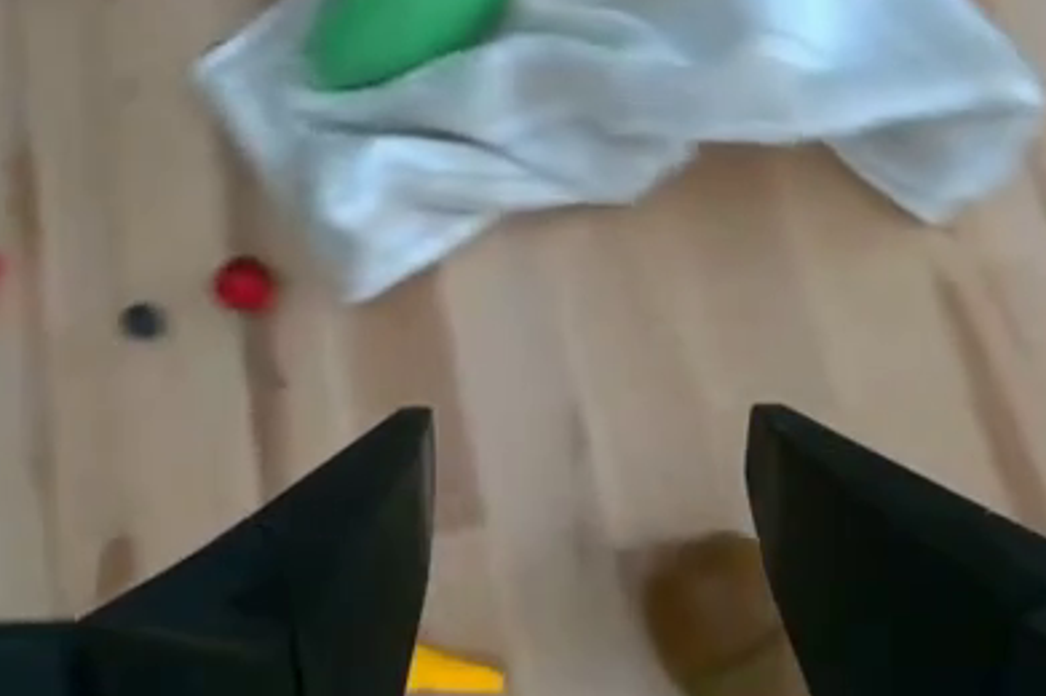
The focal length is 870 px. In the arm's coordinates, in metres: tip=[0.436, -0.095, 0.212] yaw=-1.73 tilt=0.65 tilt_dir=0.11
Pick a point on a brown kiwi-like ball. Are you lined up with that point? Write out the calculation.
Brown kiwi-like ball: at (712, 625)
Going straight down, the gripper lands at: (664, 501)
Offset right in the image ≈ 0.015 m
Offset up in the image ≈ -0.038 m
Image right, in the arm's axes = (cos(yaw), sin(yaw)) = (cos(-1.73), sin(-1.73)) = (-0.159, -0.987)
Image up, in the arm's axes = (-sin(yaw), cos(yaw)) = (0.987, -0.159)
Move = offset right × image right + offset up × image up = 0.015 × (-0.159, -0.987) + (-0.038) × (0.987, -0.159) = (-0.040, -0.009) m
New position = tip + move = (0.436, -0.095) + (-0.040, -0.009) = (0.396, -0.104) m
Distance to move = √((-0.040)² + (-0.009)²) = 0.041 m
Lined up (within 0.02 m)? 0.041 ≥ 0.02, so no
